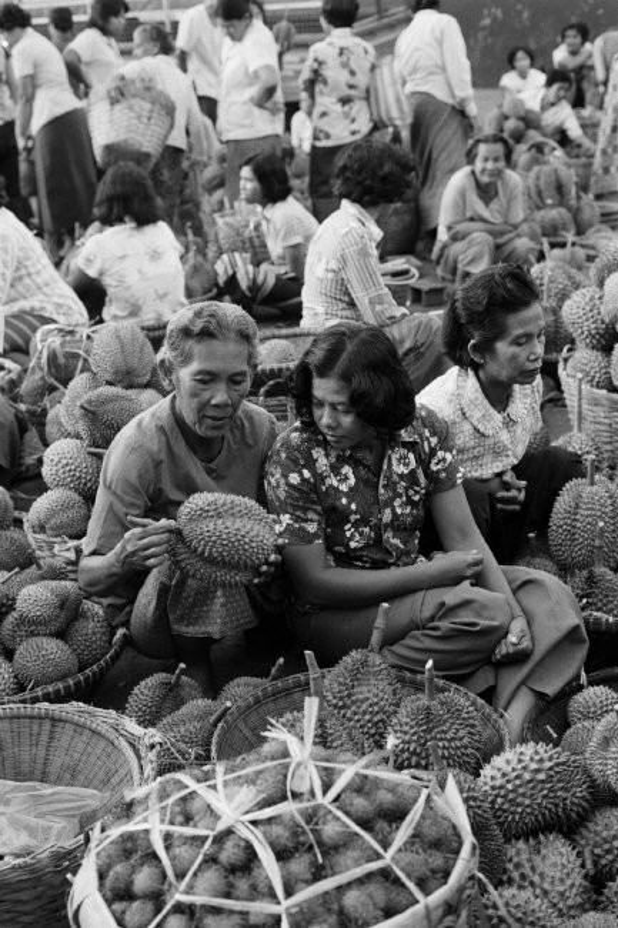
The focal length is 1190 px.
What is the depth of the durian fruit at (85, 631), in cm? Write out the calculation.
Edges: (81, 604), (108, 652)
Actual span ≈ 15.5 cm
Apparent span = √((108 - 81)² + (652 - 604)²) = 55 px
Distance from the camera = focal length × actual span / apparent span = 1190 × 15.5 / 55 = 335.4 cm
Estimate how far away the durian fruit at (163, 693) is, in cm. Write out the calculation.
Edges: (127, 716), (192, 677)
Actual span ≈ 19.4 cm
Apparent span = √((192 - 127)² + (716 - 677)²) = 76 px
Distance from the camera = focal length × actual span / apparent span = 1190 × 19.4 / 76 = 303.8 cm
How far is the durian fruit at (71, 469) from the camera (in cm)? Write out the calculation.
Edges: (79, 440), (79, 495)
Actual span ≈ 18.5 cm
Apparent span = 495 - 440 = 55 px
Distance from the camera = focal length × actual span / apparent span = 1190 × 18.5 / 55 = 400.3 cm
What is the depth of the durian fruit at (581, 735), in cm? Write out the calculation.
Edges: (590, 719), (575, 754)
Actual span ≈ 8.4 cm
Apparent span = √((590 - 575)² + (754 - 719)²) = 38 px
Distance from the camera = focal length × actual span / apparent span = 1190 × 8.4 / 38 = 263.1 cm
